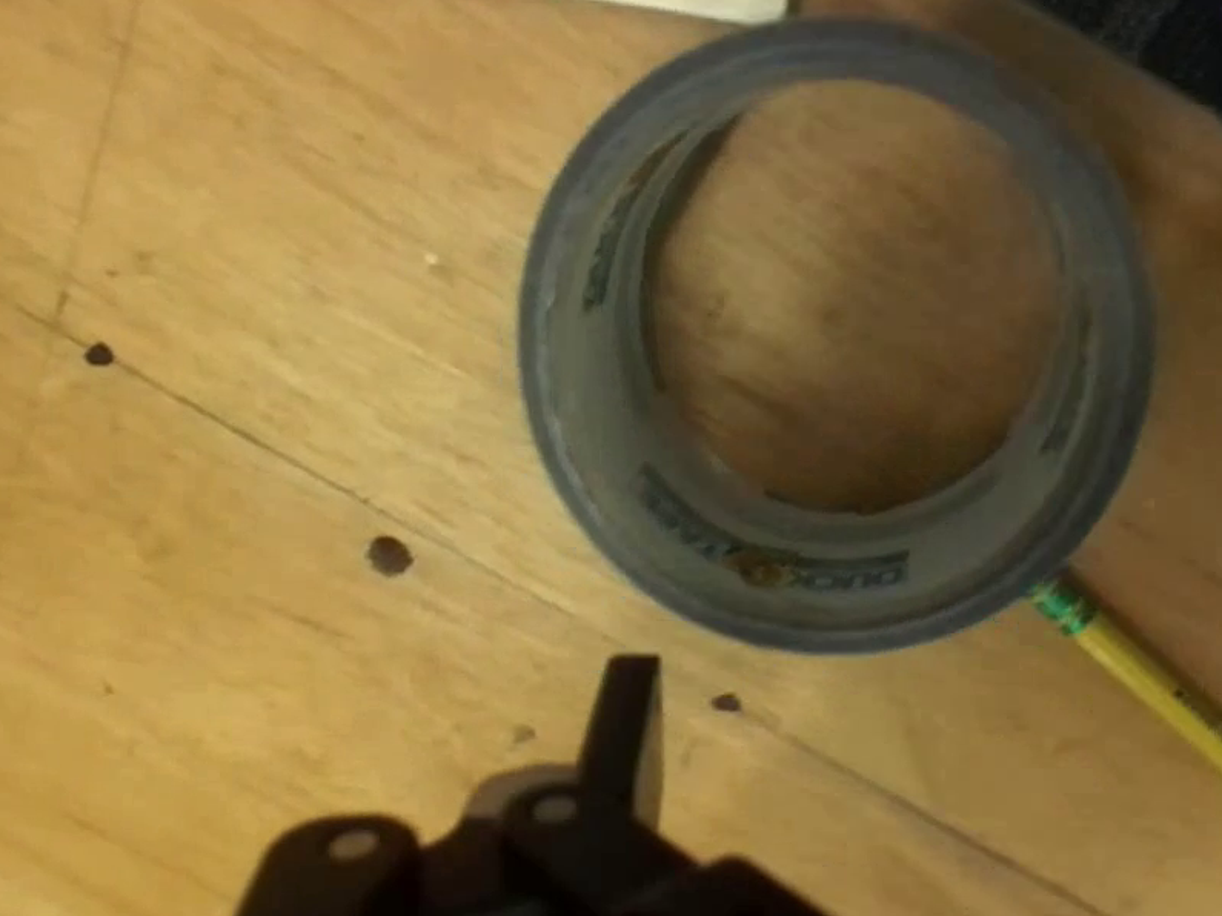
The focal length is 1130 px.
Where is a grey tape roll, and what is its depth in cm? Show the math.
Pixel: (566, 366)
Opposite edges: (518, 336), (1153, 336)
Apparent span = 1153 - 518 = 635 px
Physical span ≈ 8.8 cm
Distance from the camera = focal length * physical span / apparent span = 1130 * 8.8 / 635 = 15.7 cm
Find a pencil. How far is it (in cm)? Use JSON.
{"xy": [1158, 680], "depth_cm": 21.6}
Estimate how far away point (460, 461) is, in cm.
22.7
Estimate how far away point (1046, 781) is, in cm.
23.6
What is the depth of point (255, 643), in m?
0.252
